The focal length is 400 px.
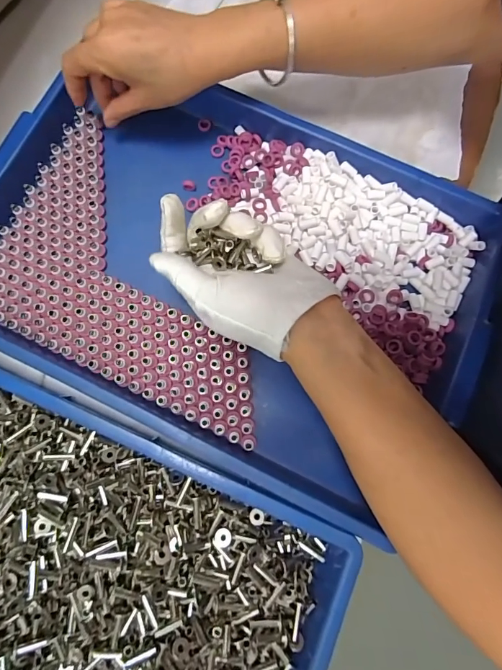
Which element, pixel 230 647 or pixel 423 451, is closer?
pixel 423 451

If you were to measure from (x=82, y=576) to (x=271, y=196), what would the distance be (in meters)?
0.329

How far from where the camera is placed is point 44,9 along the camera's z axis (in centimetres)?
37.9

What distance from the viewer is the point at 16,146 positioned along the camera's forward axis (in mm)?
326

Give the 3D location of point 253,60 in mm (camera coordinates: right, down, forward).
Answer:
(1, -212, 283)

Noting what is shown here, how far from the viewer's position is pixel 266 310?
0.239 m

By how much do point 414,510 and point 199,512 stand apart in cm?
15.1

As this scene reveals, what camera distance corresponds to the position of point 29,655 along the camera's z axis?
292 millimetres

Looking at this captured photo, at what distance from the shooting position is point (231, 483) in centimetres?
30.9

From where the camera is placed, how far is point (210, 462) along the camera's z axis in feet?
1.026

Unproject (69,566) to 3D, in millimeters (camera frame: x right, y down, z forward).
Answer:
(-131, 160, 305)

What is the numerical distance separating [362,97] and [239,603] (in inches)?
18.16

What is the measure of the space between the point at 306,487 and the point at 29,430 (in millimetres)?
220

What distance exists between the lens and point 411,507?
0.857ft

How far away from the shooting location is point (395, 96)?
0.394m

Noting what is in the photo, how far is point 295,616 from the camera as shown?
12.44 inches

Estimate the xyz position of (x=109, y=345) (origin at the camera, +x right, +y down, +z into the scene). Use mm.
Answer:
(-119, 5, 336)

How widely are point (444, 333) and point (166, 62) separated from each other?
313 mm

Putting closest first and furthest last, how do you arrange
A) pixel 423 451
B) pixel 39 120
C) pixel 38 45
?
pixel 423 451 → pixel 39 120 → pixel 38 45

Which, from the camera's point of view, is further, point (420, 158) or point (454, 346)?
point (420, 158)

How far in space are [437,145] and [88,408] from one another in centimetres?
40.5

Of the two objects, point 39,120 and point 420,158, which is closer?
point 39,120

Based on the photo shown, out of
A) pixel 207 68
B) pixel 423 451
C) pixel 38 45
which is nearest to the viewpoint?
pixel 423 451
